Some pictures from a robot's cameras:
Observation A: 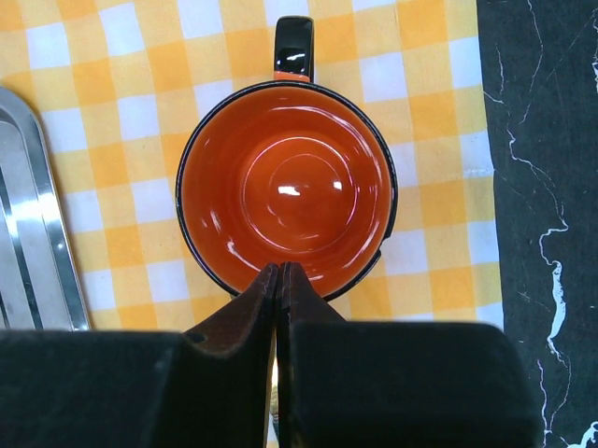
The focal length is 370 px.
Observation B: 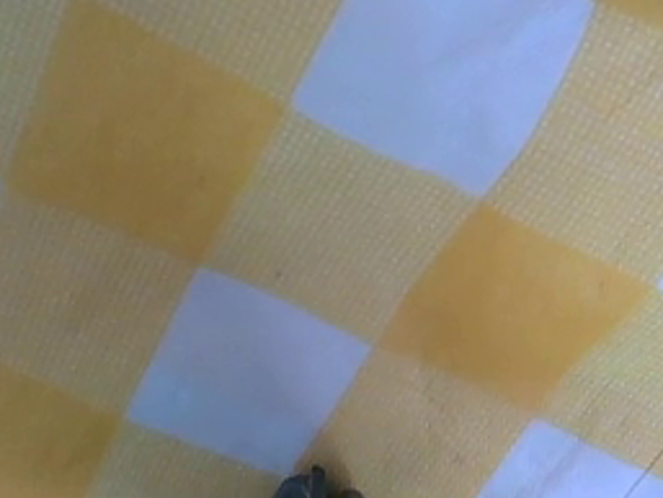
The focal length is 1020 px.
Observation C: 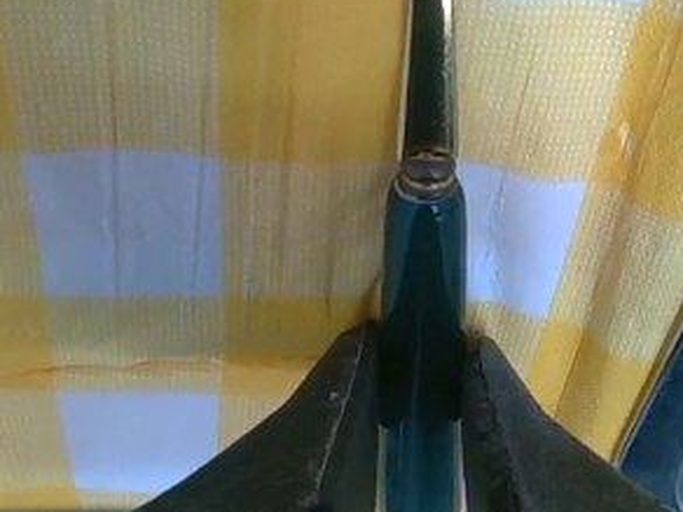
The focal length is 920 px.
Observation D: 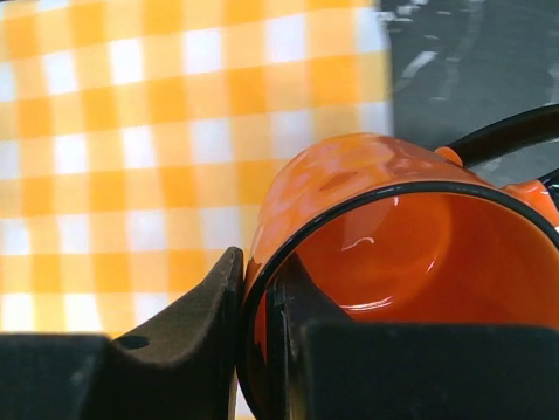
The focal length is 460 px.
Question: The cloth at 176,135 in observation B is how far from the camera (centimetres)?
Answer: 12.3 centimetres

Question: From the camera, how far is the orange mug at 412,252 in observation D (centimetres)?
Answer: 18.5 centimetres

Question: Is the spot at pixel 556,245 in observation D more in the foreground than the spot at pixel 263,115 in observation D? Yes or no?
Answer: yes

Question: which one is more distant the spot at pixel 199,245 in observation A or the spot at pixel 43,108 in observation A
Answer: the spot at pixel 43,108 in observation A

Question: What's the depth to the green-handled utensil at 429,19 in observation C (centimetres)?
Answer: 10.5 centimetres

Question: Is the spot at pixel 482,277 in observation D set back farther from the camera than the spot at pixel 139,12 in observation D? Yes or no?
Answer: no

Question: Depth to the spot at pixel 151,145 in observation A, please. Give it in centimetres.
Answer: 22.9 centimetres

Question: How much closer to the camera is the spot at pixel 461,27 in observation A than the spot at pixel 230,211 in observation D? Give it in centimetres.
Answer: 6.5 centimetres

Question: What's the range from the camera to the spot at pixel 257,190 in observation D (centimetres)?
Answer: 26.9 centimetres

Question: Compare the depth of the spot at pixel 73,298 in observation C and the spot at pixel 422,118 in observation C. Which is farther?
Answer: the spot at pixel 73,298 in observation C

